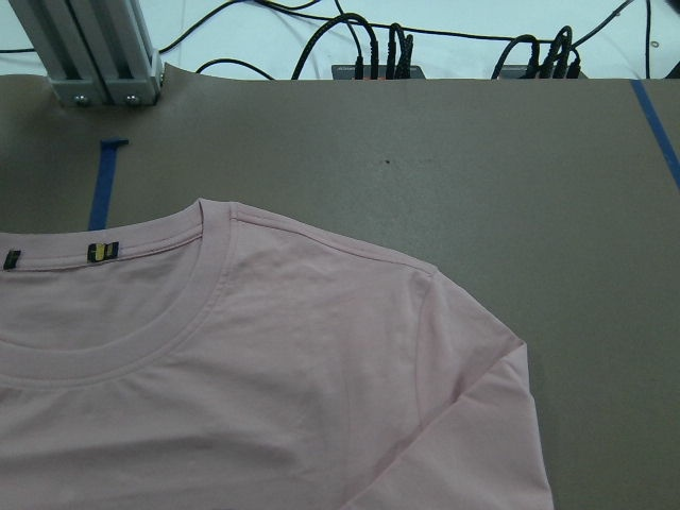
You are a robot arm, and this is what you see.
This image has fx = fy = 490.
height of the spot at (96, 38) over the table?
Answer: About 2.1 inches
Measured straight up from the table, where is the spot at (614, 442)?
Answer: About 0.0 inches
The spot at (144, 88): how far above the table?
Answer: About 0.7 inches
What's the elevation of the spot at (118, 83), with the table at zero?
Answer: About 0.9 inches
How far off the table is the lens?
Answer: About 10.6 inches
